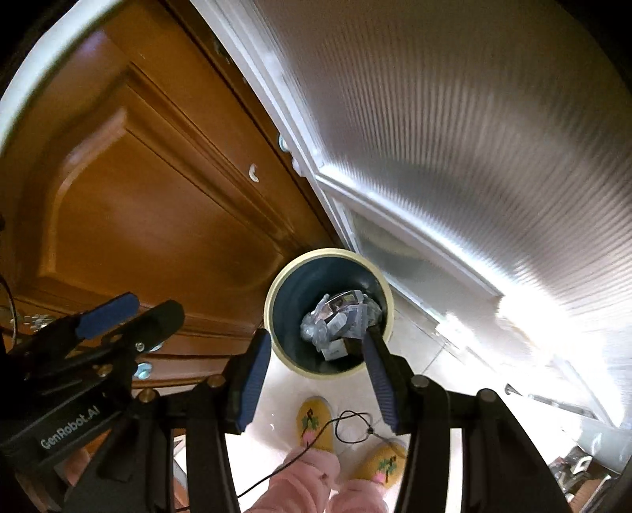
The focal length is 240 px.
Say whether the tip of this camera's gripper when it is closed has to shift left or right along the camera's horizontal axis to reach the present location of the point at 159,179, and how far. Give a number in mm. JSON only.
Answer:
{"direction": "left", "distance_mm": 158}

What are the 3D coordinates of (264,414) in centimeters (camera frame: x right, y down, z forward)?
(-15.8, 42.9, 62.4)

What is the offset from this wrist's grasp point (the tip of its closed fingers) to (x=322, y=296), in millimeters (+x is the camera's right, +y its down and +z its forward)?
(10, 24, 453)

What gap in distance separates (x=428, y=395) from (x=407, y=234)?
180 millimetres

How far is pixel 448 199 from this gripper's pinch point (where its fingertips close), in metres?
0.125

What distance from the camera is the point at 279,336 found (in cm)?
46.9

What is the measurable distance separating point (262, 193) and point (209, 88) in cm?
16.7

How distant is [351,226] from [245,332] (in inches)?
13.17

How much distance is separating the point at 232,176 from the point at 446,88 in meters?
0.249

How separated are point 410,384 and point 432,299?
0.325 m

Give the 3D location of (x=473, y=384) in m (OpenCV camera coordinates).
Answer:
(0.410, 0.298, 0.491)

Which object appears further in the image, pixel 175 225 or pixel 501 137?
pixel 175 225

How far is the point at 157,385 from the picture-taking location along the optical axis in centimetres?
34.7

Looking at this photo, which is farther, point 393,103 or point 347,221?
point 347,221

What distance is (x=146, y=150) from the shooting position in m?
0.161

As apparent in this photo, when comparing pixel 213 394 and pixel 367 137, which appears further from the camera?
pixel 367 137

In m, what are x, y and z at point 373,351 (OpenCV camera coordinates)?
(0.024, 0.034, 0.098)

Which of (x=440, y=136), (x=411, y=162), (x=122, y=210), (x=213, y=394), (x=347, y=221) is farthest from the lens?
(x=347, y=221)

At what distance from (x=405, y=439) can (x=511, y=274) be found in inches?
22.79

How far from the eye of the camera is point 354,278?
49.8cm

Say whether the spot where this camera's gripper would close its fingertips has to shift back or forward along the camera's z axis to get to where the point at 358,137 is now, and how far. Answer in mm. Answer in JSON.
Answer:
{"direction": "forward", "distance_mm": 30}

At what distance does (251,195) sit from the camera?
0.305 metres

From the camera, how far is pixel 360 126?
14.5 centimetres

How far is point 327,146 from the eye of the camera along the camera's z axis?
7.99 inches

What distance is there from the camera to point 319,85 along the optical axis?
12.6 cm

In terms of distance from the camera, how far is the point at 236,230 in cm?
32.4

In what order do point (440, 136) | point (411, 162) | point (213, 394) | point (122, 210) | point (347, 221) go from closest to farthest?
point (213, 394) < point (440, 136) < point (411, 162) < point (122, 210) < point (347, 221)
